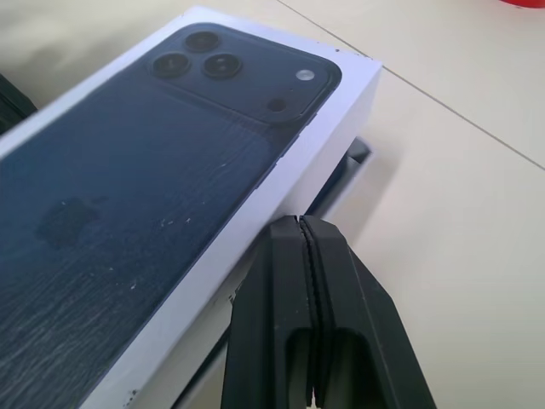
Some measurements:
Prompt: How far does the camera sit from the surface at (133, 98), in inches? Reply in plain English.
Response: Looks like 4.7 inches.

Prompt: The surface at (254, 98) or the surface at (157, 210): which one is farther away from the camera? Reply in plain English.
Response: The surface at (254, 98) is further away.

Prompt: does the lid at (171, 195) exceed 7 inches in distance from the camera
Response: no

Prompt: If I'm looking through this camera, how far away is the surface at (206, 276), in inches? Reply in plain English.
Response: Around 3.2 inches.

Prompt: Is the surface at (506, 145) out past 20 inches from the camera?
Response: no

